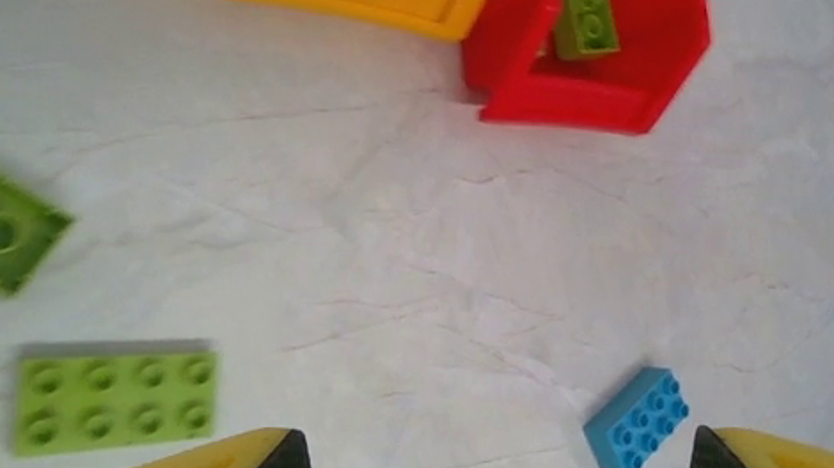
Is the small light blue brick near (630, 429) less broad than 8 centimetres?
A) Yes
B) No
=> A
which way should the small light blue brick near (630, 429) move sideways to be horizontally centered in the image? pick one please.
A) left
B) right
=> A
